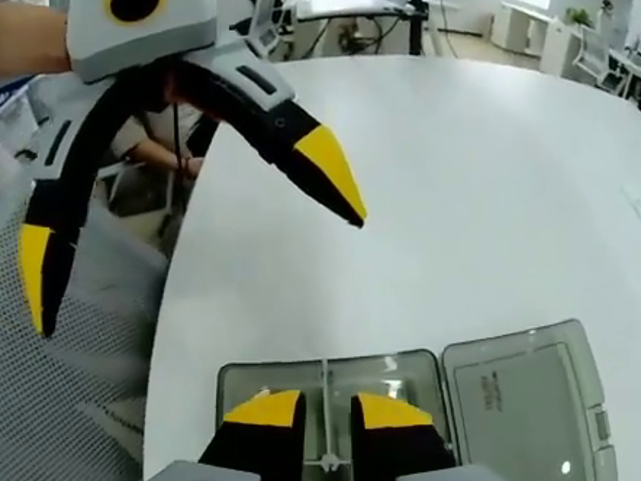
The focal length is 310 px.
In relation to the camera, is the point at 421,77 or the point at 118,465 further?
the point at 421,77

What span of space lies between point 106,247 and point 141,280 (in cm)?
4.3

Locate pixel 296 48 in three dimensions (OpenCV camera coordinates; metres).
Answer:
(-0.255, -1.971, 2.698)

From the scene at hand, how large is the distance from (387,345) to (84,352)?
0.223 metres

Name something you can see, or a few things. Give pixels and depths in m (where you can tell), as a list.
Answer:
- thin clear divider (325, 389)
- box (244, 389): 0.148 m
- mesh chair (39, 454)

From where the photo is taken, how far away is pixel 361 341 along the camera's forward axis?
197mm

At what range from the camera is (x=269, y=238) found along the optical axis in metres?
0.264

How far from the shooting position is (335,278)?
0.231 meters

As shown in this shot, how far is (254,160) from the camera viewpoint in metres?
0.344

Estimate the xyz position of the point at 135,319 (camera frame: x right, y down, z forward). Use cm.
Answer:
(-15.4, 6.3, 21.6)

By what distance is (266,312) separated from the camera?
0.218 m

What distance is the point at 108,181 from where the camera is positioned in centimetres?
86.9

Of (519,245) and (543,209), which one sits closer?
(519,245)

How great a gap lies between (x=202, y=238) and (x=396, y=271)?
0.176 m

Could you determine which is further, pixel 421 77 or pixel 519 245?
pixel 421 77

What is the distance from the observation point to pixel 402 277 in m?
0.226

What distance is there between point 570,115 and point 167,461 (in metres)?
0.745

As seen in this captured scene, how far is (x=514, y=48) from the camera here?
3091 mm
